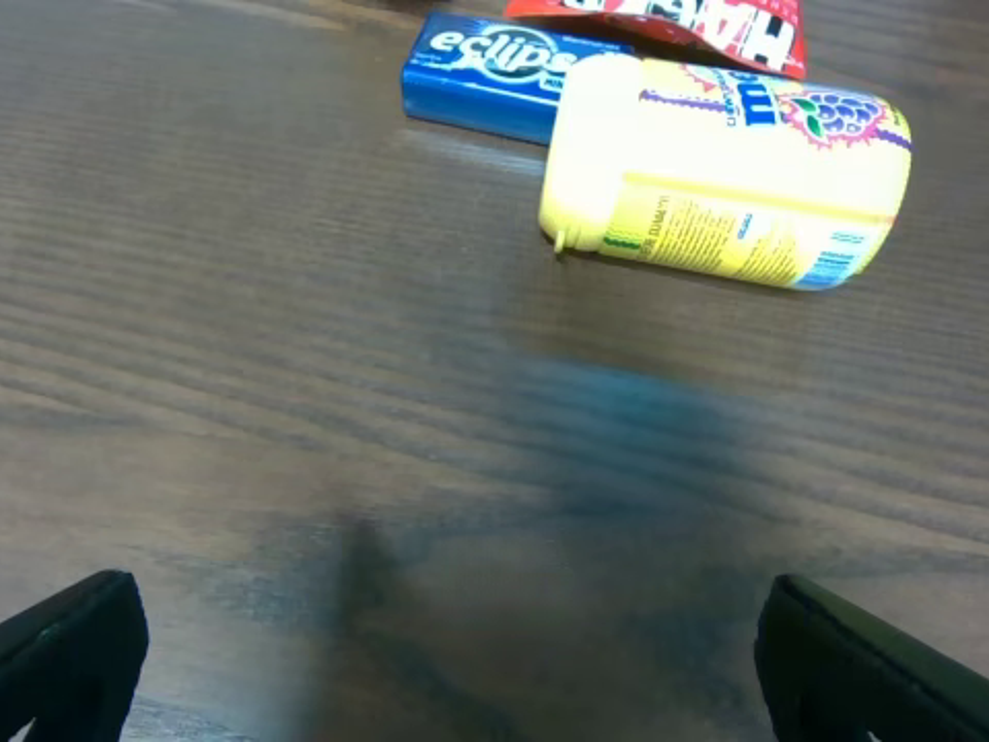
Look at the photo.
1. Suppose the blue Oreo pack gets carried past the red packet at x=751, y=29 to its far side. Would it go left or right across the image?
Right.
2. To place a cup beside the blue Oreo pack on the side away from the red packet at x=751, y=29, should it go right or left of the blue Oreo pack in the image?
Left.
